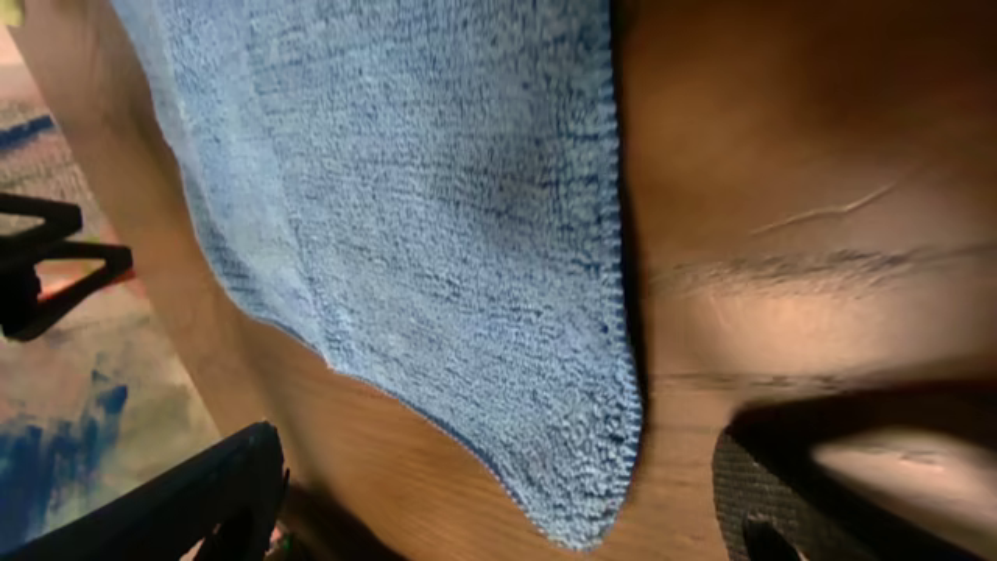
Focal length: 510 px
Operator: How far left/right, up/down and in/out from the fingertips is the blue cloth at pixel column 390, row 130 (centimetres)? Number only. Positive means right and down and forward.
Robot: [-2.5, -5.3, 5.4]
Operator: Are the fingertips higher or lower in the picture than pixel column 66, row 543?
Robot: higher
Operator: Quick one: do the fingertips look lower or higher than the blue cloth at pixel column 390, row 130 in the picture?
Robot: lower
